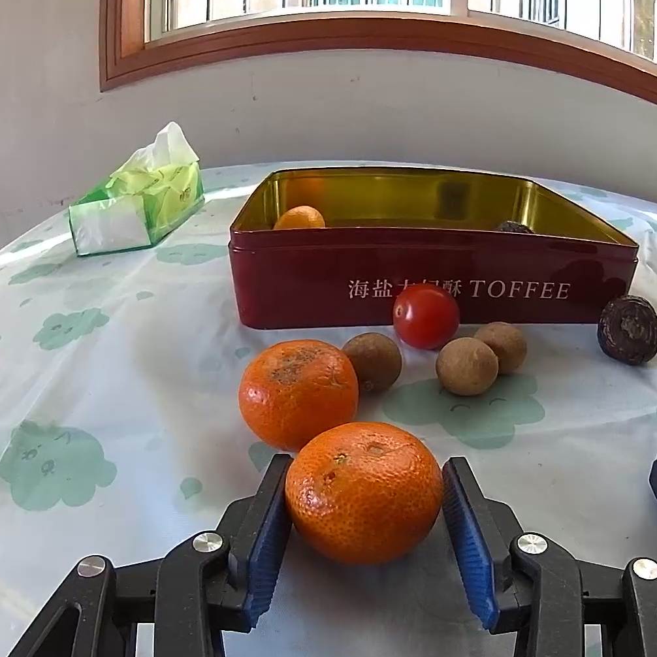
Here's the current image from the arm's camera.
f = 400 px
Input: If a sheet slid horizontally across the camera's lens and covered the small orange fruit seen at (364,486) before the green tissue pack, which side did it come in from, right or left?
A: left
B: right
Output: B
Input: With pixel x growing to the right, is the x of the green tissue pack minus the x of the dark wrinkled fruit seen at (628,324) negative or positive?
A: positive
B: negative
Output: B
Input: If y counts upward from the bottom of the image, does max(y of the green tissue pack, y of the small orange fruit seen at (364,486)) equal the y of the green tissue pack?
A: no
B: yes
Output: B
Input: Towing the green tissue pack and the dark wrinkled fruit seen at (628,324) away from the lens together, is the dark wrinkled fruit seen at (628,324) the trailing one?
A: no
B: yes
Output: B
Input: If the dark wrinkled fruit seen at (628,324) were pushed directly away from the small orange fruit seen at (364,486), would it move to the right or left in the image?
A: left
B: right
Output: B
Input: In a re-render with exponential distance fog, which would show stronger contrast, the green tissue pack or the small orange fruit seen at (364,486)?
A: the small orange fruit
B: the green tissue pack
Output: A
